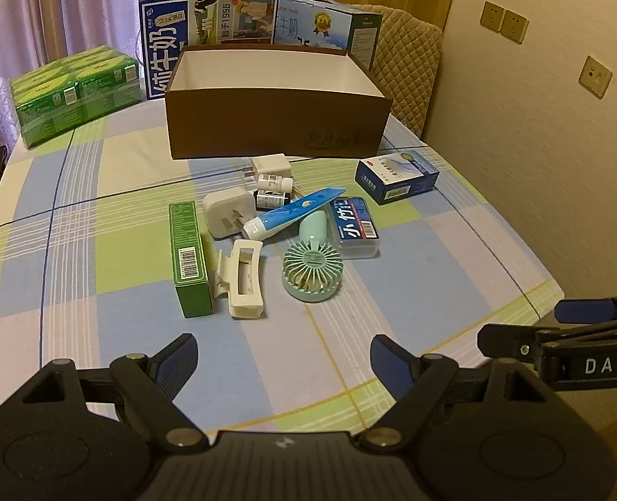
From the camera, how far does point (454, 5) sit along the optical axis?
0.859 metres

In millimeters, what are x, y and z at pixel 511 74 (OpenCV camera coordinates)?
(624, -532, 800)

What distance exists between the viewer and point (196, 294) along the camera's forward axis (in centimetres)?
29.9

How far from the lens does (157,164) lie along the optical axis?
481 mm

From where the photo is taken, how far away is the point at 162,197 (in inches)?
17.22

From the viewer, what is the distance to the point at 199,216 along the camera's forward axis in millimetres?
422

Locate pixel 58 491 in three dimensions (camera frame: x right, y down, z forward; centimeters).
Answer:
(-4.1, 4.0, 3.4)

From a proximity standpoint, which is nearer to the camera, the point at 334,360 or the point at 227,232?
the point at 334,360

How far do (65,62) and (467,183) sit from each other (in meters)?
0.889

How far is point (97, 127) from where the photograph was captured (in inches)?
21.00

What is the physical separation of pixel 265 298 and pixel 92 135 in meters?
0.472

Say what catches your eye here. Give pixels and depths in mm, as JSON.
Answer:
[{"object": "green carton", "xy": [190, 259], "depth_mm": 305}, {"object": "blue tube", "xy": [293, 213], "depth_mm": 401}, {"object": "open brown box", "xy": [277, 126], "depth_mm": 487}, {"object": "mint hand fan", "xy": [312, 268], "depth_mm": 346}, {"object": "green multipack", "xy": [74, 90], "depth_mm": 472}, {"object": "blue carton", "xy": [398, 179], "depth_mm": 468}]

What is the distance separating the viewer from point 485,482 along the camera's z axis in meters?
0.043

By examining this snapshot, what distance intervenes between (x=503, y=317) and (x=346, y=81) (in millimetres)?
552

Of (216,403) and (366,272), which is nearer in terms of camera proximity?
(216,403)

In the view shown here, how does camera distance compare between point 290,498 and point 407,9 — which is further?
point 407,9

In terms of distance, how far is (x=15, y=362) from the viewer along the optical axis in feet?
0.801

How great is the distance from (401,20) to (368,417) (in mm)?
1013
